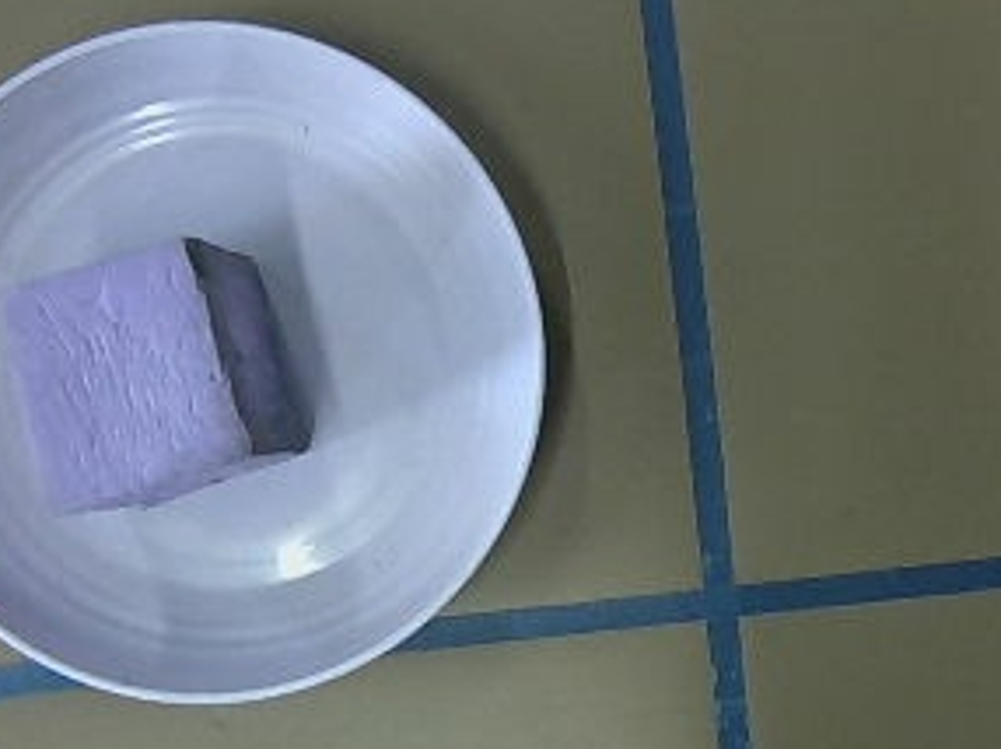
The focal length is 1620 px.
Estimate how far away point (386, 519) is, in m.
0.491
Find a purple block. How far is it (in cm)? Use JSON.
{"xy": [145, 351], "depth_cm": 43.4}
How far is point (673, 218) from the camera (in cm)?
49.5
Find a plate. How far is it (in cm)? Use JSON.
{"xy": [246, 138], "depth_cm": 49.0}
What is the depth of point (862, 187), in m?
0.495
